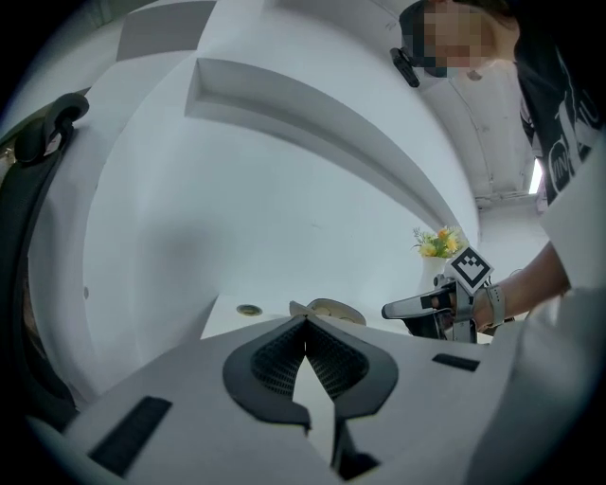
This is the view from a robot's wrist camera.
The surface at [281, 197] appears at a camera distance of 0.473 m.
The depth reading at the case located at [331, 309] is 0.338 m.
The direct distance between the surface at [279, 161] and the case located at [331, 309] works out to 0.506 m.
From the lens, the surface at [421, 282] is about 0.364 m away.
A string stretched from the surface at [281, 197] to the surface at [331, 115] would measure 0.404 m.
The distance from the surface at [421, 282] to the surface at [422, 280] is 0.007 m.
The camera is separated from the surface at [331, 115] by 0.454 m.
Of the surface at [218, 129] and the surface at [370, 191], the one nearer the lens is the surface at [218, 129].
